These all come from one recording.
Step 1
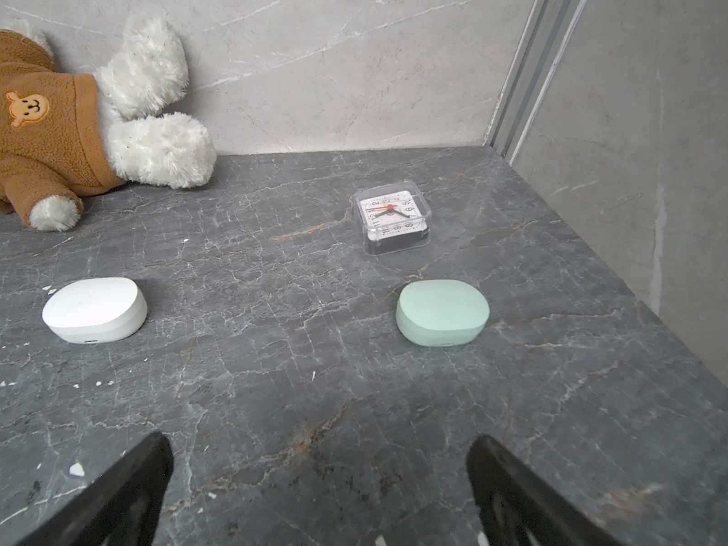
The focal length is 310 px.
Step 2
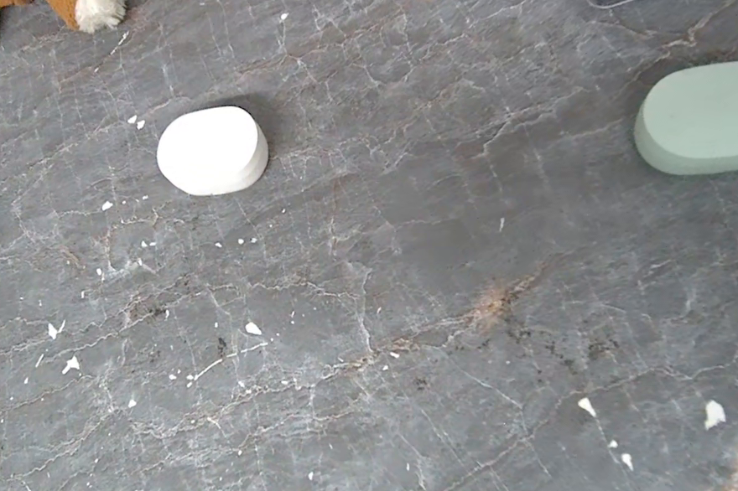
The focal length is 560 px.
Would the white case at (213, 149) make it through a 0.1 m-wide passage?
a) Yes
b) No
a) Yes
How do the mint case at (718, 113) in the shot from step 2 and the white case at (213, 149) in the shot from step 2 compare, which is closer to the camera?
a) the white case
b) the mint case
b) the mint case
